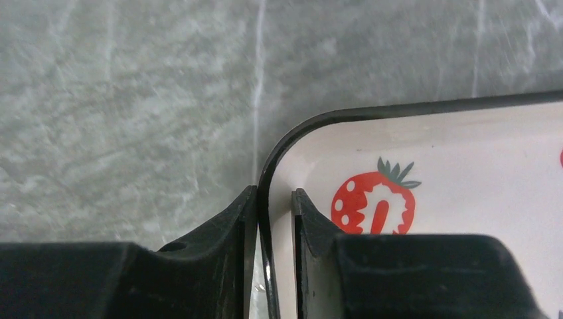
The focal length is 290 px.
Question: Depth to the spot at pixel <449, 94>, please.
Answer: 5.9 in

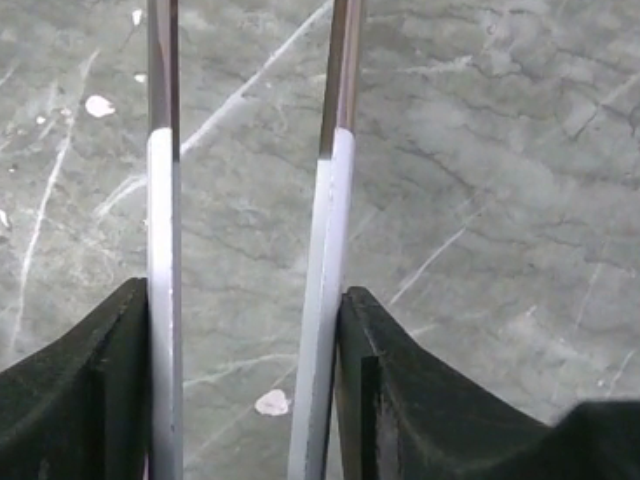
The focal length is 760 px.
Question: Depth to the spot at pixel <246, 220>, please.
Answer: 9.0 in

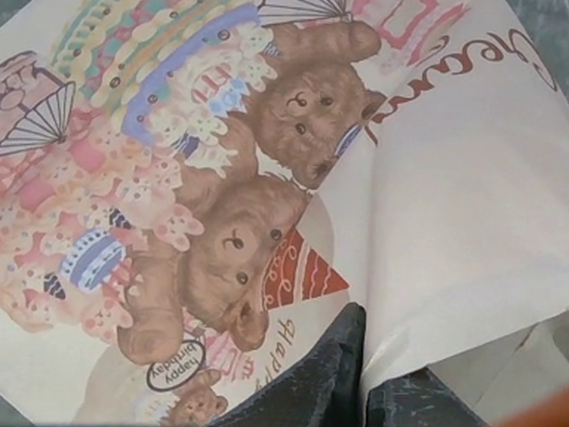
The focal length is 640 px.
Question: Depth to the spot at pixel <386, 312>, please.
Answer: 4.9 in

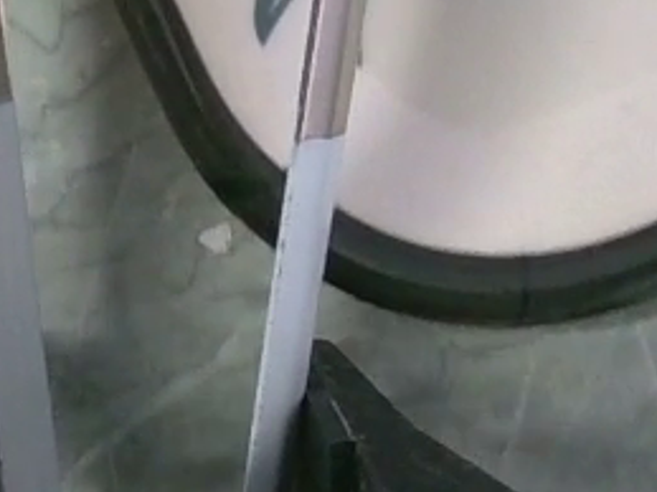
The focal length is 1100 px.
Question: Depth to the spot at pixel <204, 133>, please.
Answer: 5.2 in

